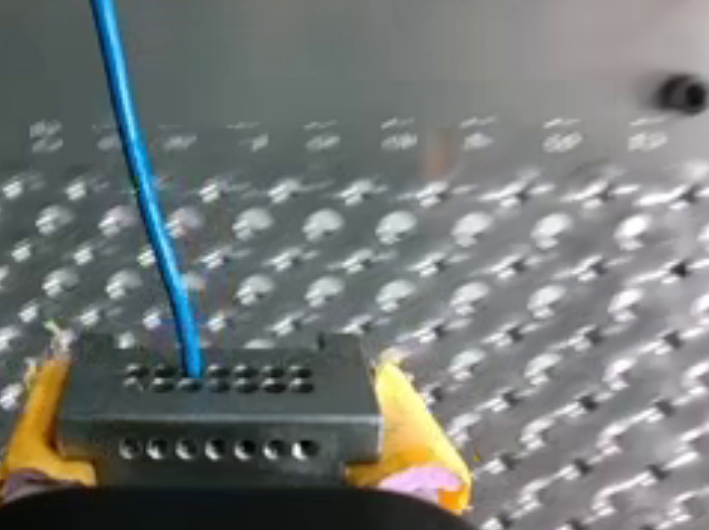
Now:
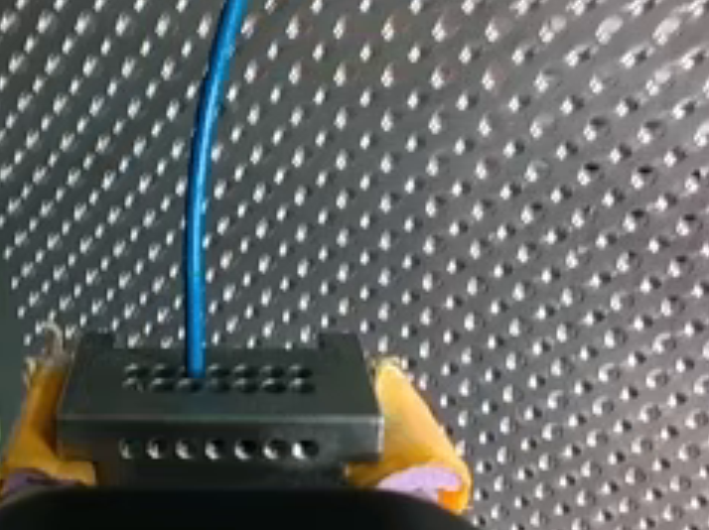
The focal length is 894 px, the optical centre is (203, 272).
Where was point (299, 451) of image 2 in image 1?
moved
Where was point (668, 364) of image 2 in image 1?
out of view
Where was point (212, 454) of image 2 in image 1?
moved
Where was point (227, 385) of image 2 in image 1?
on the gripper
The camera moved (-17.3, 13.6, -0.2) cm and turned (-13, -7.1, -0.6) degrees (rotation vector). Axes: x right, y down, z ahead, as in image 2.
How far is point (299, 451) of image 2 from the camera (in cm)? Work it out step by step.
Match in image 1: it moved, so can't triangulate
Depth: about 11.1 cm
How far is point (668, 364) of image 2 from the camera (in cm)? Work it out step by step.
Match in image 1: out of view, so can't triangulate
Depth: about 40.4 cm
